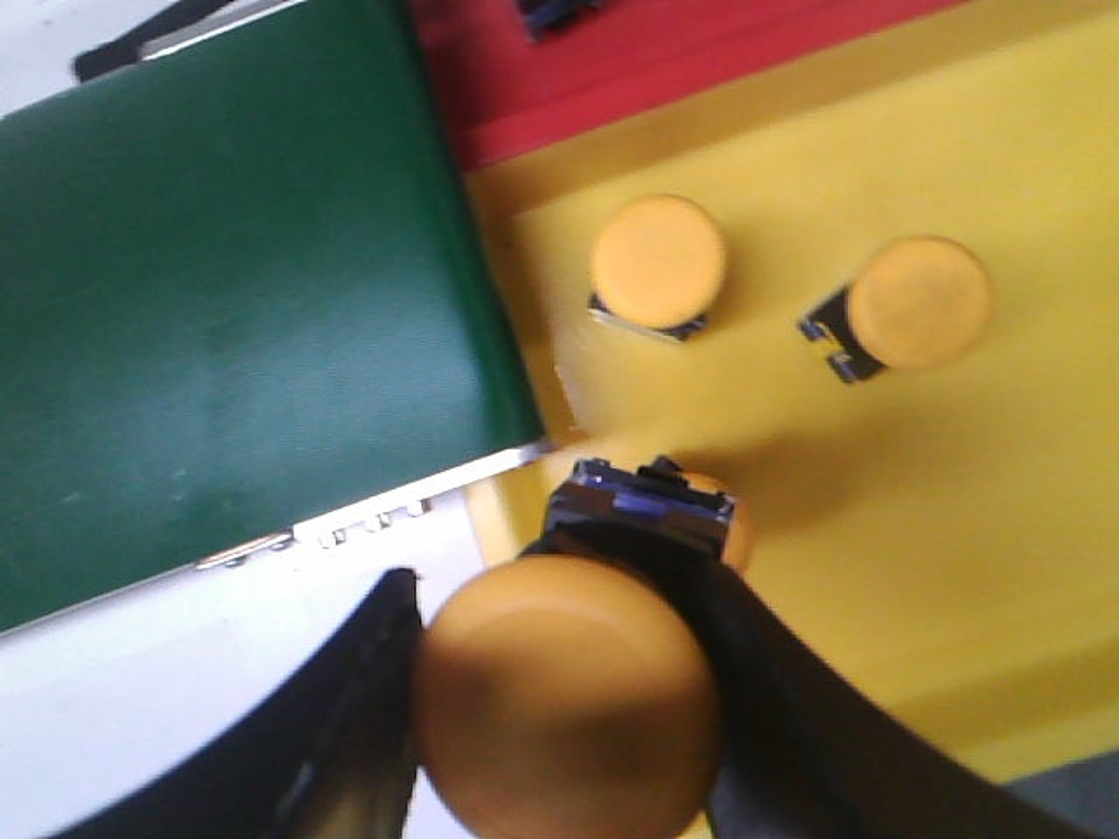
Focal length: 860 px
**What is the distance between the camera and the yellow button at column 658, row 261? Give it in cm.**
24.4

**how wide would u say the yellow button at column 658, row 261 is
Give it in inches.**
1.5

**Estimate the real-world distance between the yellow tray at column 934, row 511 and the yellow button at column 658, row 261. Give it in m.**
0.148

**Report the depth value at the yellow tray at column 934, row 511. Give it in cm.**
31.0

